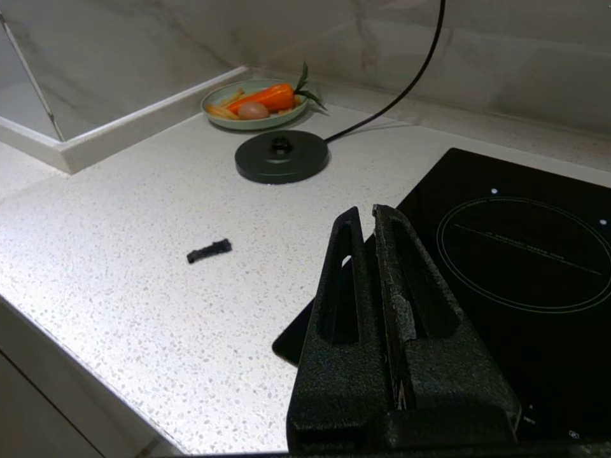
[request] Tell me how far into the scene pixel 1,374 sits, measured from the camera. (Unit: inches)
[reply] 28.3
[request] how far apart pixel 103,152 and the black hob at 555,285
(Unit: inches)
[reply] 26.0
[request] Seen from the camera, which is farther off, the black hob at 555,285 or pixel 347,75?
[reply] pixel 347,75
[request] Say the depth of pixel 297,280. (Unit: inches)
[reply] 17.2
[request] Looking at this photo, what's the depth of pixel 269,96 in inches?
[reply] 28.8
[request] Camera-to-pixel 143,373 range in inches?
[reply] 14.5
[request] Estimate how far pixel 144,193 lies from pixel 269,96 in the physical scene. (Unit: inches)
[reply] 11.1
